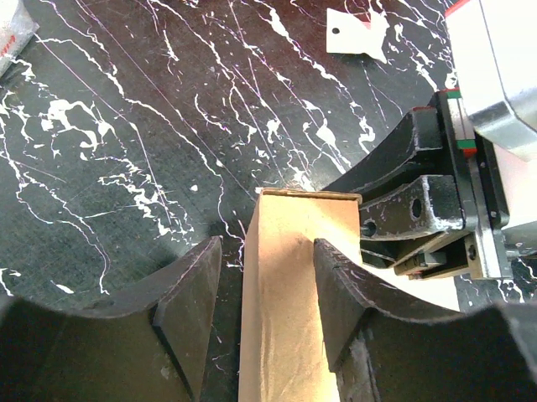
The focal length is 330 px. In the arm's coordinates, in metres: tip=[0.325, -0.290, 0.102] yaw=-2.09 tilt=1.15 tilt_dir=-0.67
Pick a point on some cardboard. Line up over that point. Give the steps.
Cardboard: at (284, 366)
Going straight down, the gripper lands at: (265, 246)
Offset right in the picture ≈ 0.008 m
Offset up in the picture ≈ -0.051 m
Picture right, in the arm's axes = (cos(yaw), sin(yaw)) = (cos(-2.09), sin(-2.09)) = (-0.496, -0.868)
Picture up, in the arm's axes = (-sin(yaw), cos(yaw)) = (0.868, -0.496)
Move = offset right * picture right + offset up * picture up = 0.008 * (-0.496, -0.868) + (-0.051) * (0.868, -0.496) = (-0.048, 0.018) m
Goal = tip + move = (0.325, -0.290) + (-0.048, 0.018) = (0.277, -0.272) m
Distance to move = sqrt((-0.048)^2 + 0.018^2) = 0.051 m
Lined up before moving (within 0.02 m)? 0.051 >= 0.02, so no
